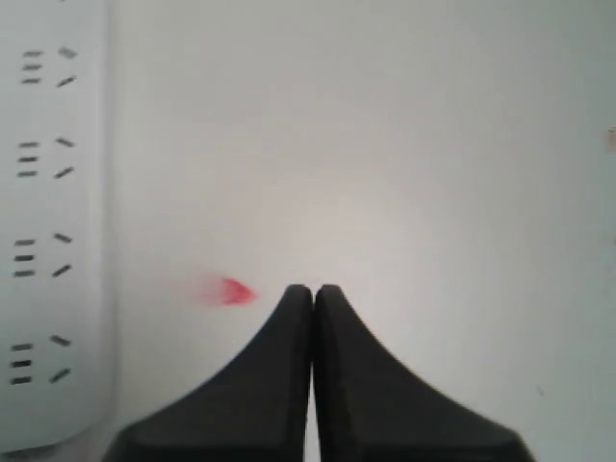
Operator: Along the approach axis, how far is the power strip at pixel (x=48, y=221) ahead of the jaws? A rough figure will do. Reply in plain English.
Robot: Projected onto the approach axis, the distance from the fingertips to the power strip at pixel (x=48, y=221) comes to 0.09 metres.
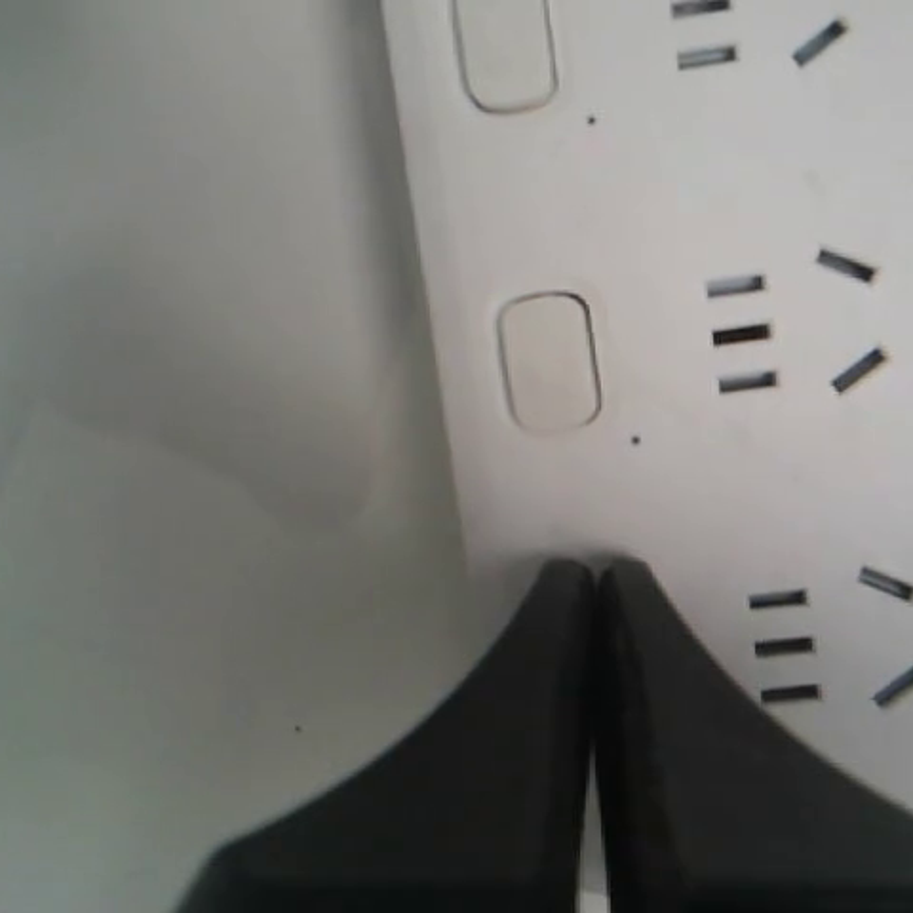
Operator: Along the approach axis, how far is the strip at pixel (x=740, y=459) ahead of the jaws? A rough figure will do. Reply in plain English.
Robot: Projected onto the approach axis, the distance from the fingertips to the strip at pixel (x=740, y=459) comes to 0.01 metres.
